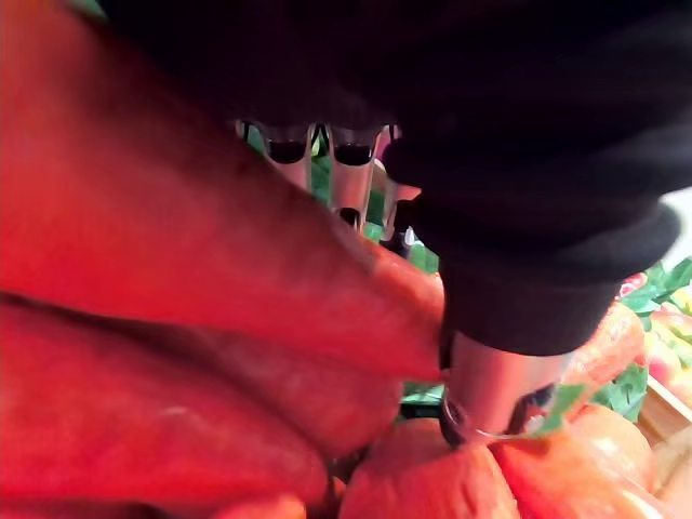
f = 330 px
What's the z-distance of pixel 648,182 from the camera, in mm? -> 39 millimeters.
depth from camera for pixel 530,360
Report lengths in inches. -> 2.5 inches.
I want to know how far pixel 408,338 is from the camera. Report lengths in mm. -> 73 millimeters.
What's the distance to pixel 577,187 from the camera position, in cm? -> 4.0 centimeters.
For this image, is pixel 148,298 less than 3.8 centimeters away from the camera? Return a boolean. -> False
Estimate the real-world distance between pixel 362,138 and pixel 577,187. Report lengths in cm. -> 9.2 centimeters.
